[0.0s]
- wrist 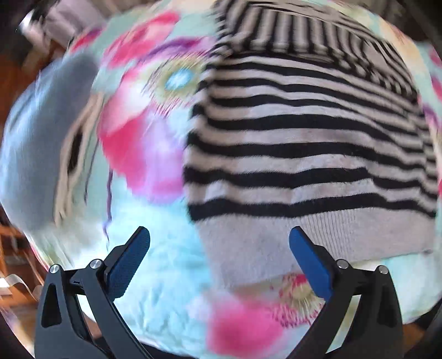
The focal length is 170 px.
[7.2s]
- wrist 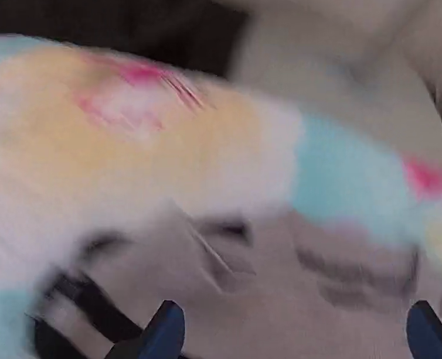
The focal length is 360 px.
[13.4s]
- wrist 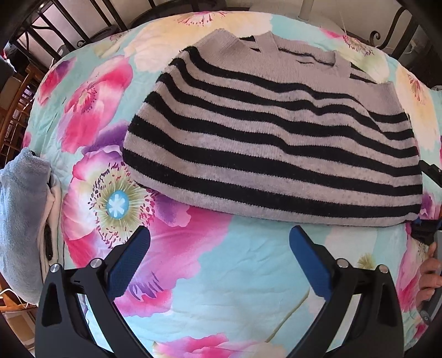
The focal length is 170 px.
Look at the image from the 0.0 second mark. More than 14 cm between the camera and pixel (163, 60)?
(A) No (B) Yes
B
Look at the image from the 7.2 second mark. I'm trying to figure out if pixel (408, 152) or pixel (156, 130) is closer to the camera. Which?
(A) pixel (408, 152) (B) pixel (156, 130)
B
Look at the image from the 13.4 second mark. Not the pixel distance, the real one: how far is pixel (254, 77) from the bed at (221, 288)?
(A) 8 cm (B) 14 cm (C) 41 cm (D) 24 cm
D
